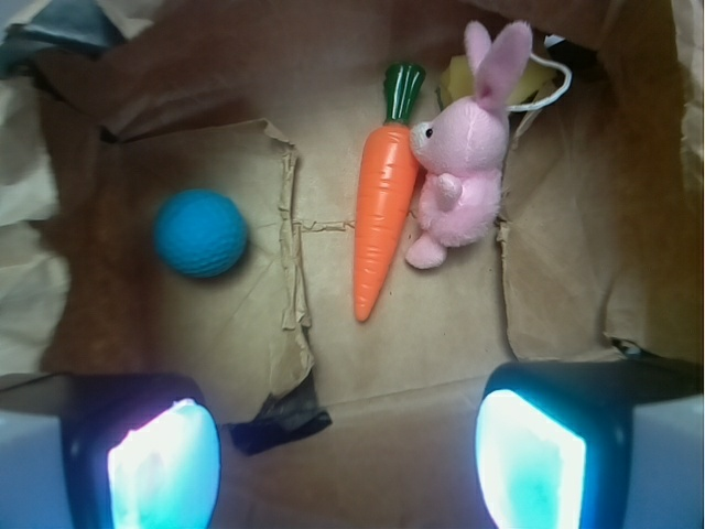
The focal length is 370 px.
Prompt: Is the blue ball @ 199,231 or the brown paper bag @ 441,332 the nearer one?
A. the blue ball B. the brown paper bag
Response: A

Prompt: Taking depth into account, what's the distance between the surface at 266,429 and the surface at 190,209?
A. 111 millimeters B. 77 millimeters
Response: A

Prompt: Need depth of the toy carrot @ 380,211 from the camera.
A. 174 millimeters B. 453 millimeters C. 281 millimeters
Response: A

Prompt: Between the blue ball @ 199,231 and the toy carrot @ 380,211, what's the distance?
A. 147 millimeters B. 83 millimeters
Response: B

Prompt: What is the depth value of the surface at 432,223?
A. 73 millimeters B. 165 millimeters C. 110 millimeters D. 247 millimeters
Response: B

